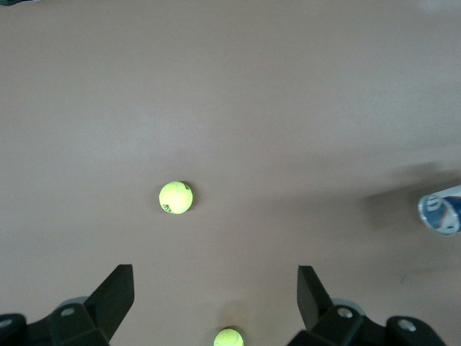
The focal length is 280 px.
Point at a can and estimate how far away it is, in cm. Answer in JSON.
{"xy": [439, 208], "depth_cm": 52.8}
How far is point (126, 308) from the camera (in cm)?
14.0
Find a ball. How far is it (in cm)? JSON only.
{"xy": [175, 197], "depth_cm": 57.4}
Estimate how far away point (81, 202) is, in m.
0.622
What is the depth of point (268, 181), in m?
0.612
